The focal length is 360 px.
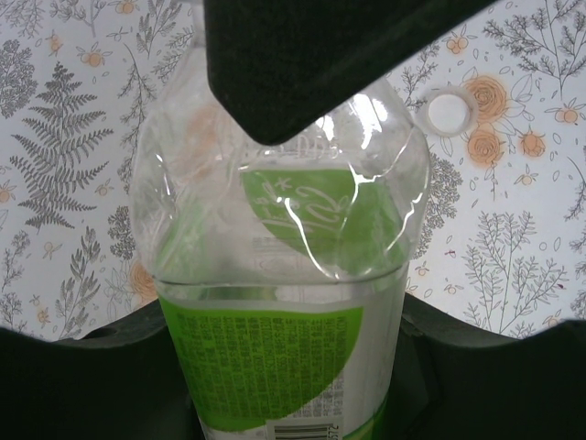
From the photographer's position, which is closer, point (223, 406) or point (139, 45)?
point (223, 406)

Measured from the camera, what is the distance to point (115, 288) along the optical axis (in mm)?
324

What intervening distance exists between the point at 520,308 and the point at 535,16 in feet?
0.804

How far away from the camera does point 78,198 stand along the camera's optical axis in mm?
331

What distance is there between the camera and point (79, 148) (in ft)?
1.095

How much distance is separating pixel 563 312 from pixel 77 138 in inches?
17.74

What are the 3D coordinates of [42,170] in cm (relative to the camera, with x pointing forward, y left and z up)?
(33.6, 23.4, 4.8)

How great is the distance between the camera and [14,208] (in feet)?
1.105

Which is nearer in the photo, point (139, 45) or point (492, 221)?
point (492, 221)

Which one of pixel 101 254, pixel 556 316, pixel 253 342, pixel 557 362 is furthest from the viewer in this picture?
pixel 101 254

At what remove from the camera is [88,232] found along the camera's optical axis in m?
0.329

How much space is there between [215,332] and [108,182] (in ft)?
1.015

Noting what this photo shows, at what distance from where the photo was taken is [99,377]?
5.2 cm

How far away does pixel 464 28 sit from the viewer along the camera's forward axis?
30.6cm

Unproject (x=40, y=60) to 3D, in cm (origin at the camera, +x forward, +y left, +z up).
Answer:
(34.2, 24.0, 15.5)

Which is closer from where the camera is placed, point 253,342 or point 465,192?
point 253,342

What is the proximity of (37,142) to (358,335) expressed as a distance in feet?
1.252

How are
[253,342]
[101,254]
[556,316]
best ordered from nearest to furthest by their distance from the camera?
[253,342] → [556,316] → [101,254]

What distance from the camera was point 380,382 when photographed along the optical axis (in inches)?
3.10

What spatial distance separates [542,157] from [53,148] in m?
0.436

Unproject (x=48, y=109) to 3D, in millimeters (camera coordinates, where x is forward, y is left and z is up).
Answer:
(339, 229, 106)

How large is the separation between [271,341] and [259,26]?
0.168 feet

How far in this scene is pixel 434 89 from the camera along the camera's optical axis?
1.002 ft
